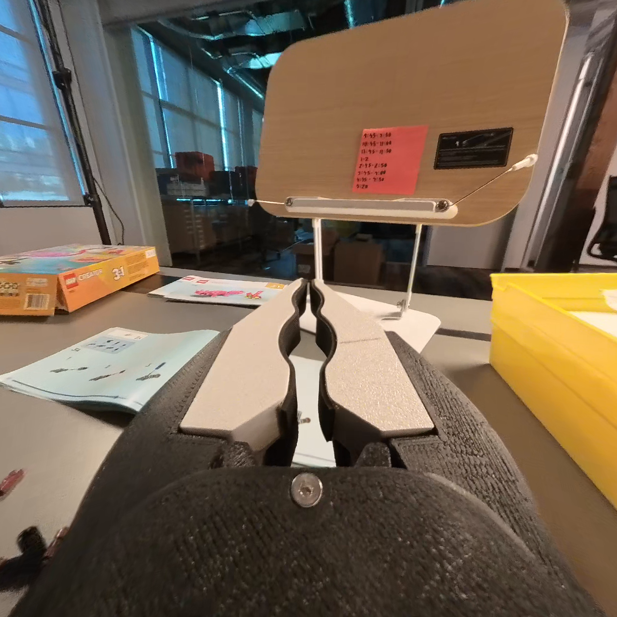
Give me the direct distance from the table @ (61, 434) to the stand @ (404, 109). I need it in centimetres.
46.0 centimetres

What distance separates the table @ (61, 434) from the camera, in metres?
0.203 metres

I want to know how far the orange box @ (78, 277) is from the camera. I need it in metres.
0.409 metres

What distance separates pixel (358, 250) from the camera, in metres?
2.784 metres

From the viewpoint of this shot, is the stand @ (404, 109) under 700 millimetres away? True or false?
true

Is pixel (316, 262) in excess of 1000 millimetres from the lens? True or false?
false

